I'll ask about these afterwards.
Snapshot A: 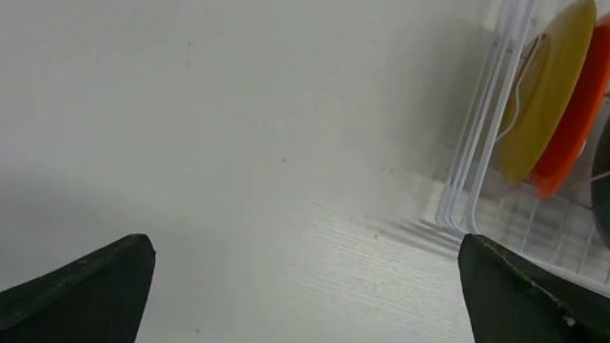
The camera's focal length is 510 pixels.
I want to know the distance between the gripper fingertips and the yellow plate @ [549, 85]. about 10.0 inches
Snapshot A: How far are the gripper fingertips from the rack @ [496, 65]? about 14.9 inches
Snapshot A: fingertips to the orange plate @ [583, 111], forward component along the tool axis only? about 6.4 inches
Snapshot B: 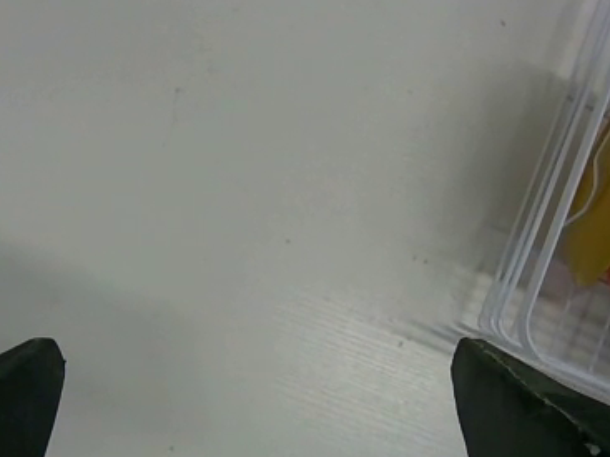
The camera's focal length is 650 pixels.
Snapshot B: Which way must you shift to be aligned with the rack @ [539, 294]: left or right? right
